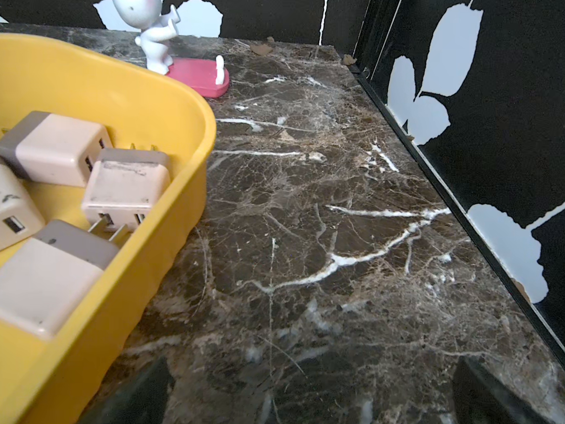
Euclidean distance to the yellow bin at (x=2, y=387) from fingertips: 14 centimetres
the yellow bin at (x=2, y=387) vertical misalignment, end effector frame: 3 centimetres down
